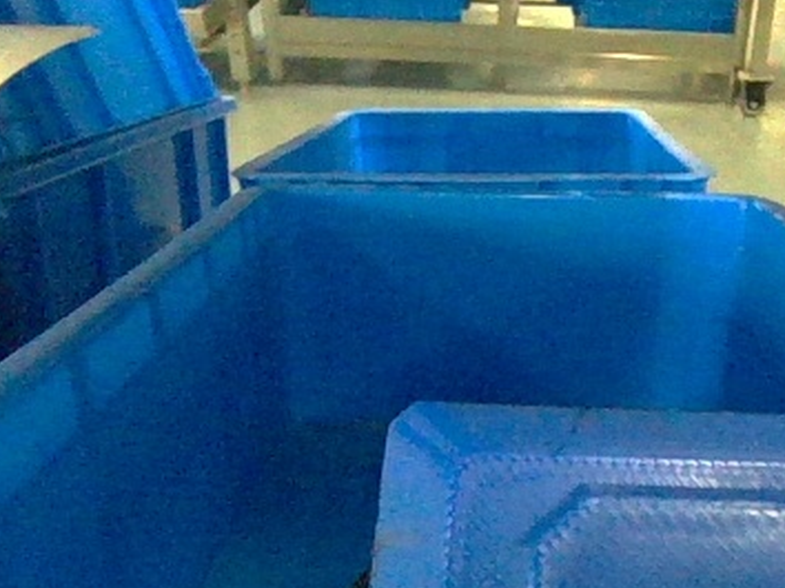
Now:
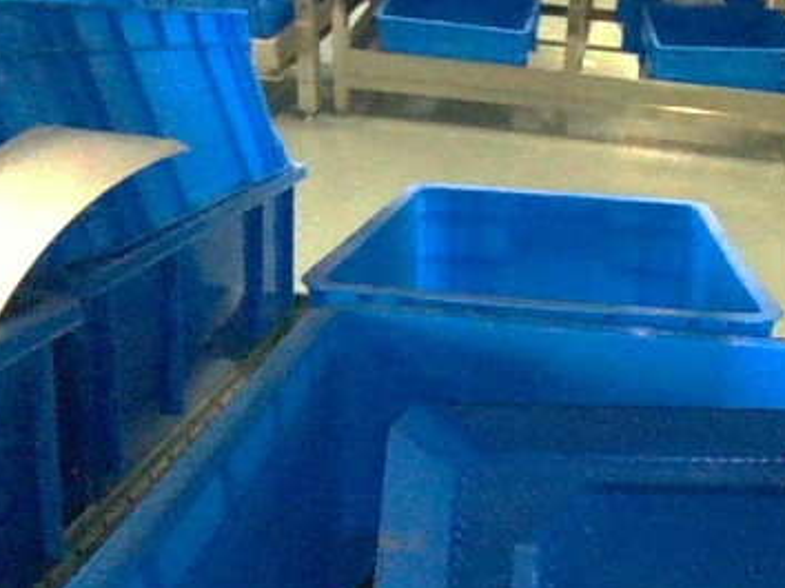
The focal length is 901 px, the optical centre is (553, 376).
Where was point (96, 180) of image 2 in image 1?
[4, 63]
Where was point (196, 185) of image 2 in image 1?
[120, 103]
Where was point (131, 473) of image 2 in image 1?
hidden
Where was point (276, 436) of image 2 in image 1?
[209, 291]
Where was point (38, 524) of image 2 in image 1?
out of view
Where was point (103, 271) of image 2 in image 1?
[25, 171]
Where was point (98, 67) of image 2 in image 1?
out of view
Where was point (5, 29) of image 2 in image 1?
out of view
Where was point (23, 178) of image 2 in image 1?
out of view
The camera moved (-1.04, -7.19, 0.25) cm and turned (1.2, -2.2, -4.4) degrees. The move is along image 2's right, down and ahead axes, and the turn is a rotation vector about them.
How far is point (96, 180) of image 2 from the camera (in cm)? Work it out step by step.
Same point in image 1: (4, 63)
Lens distortion: small
Corrected for the turn = (4, 63) rotated by (-1.2, 2.2, 4.4) degrees = (78, 52)
Disparity in y = 52 − 180 = -128 px
Pixels from centre = 52 − 376 = -324 px
Depth = (focal length × move down − pixels from centre × move ahead) ÷ disparity = (901 × (-7.19) − (-324) × 0.25) ÷ (-128) = (-6478.19 − (-81)) ÷ (-128) = -6397.19 ÷ (-128) = 50.0 cm
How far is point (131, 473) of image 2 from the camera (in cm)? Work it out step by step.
Same point in image 1: hidden, so can't triangulate
Depth ≈ 62.2 cm
